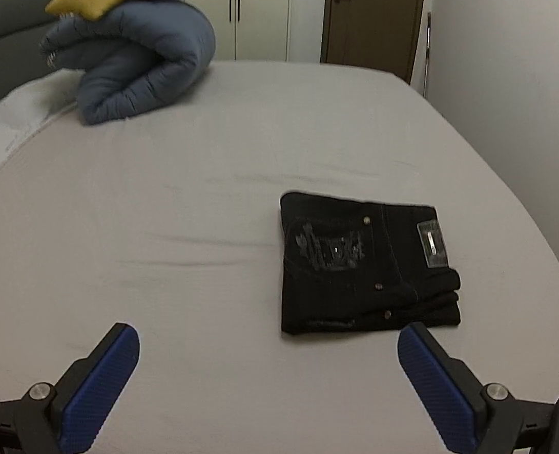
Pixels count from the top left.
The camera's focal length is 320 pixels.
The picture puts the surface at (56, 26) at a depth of 710 millimetres.
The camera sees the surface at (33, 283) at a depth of 356 millimetres.
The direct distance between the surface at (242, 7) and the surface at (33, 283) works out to 2278 millimetres.
